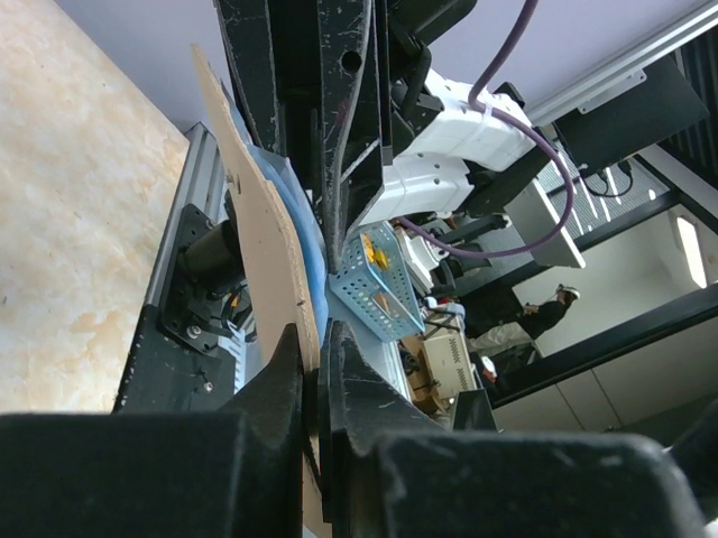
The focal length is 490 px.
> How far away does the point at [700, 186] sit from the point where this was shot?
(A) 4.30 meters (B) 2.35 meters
A
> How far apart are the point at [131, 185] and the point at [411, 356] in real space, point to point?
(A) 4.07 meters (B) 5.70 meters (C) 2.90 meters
C
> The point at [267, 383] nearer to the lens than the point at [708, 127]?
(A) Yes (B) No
A
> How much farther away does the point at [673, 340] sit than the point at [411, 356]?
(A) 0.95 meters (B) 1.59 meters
A
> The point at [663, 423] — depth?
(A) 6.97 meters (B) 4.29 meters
B
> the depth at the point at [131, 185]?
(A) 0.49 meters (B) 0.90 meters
A
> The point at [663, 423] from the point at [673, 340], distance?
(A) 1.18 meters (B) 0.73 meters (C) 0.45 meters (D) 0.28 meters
B
